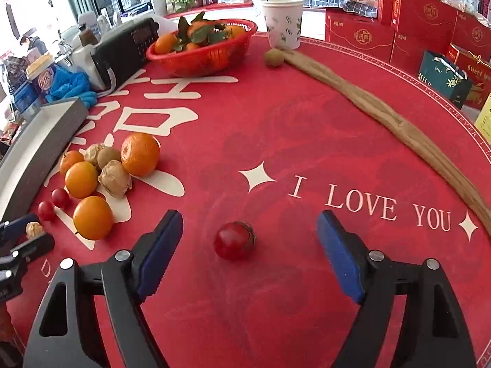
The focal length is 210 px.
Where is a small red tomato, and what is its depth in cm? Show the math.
Location: (234, 238)
Edge pixels: (215, 234), (253, 247)
Span in pixels = sqrt((253 - 215)**2 + (247 - 234)**2) = 40 px
Real span ~ 2.3 cm
Distance = focal length * real span / span in pixels = 210 * 2.3 / 40 = 12.1 cm
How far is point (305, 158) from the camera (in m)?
0.166
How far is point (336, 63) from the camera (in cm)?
26.9
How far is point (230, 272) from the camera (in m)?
0.116
